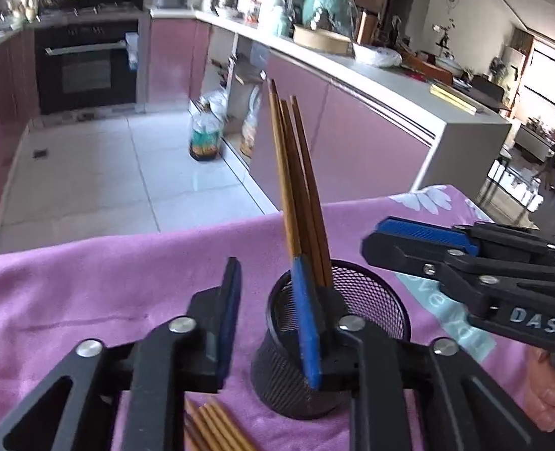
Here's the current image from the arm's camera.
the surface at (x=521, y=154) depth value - 339.0cm
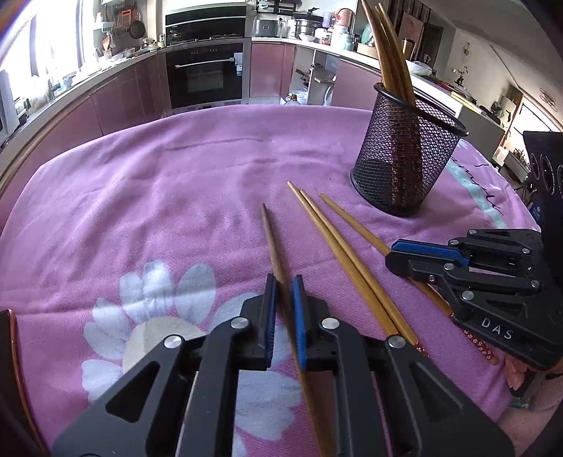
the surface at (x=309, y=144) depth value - 22.9cm
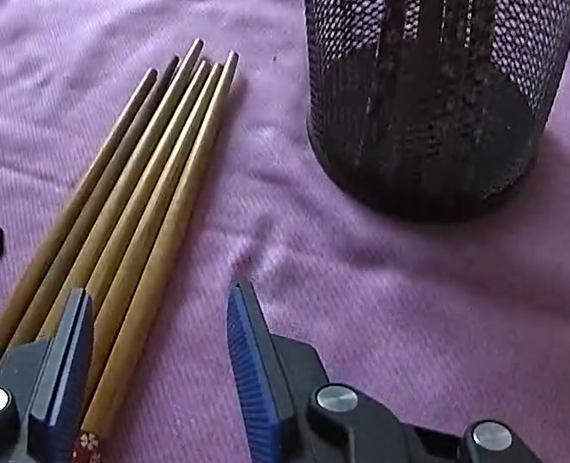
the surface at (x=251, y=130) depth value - 17.4cm
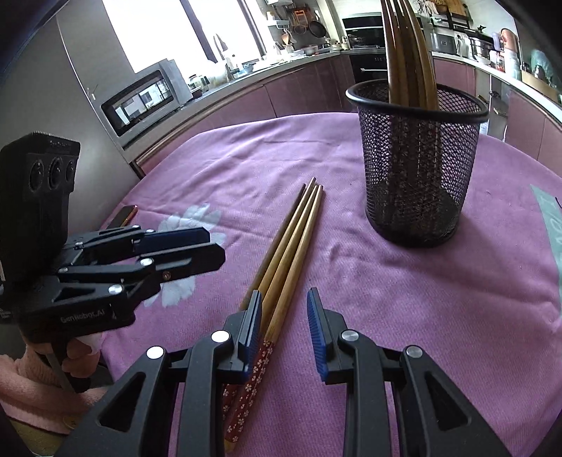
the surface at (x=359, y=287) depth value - 12.6cm
